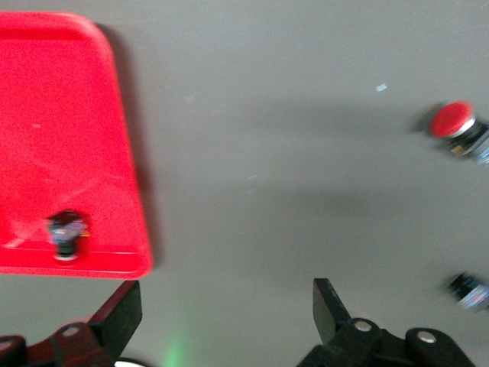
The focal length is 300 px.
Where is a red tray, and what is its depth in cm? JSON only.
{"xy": [62, 137], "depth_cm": 35.8}
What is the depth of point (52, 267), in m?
0.428
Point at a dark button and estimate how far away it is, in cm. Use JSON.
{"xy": [65, 234], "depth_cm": 38.5}
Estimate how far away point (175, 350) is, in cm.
53.8
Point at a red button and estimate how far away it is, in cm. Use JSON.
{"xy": [452, 120], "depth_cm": 29.9}
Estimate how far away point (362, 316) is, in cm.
46.7
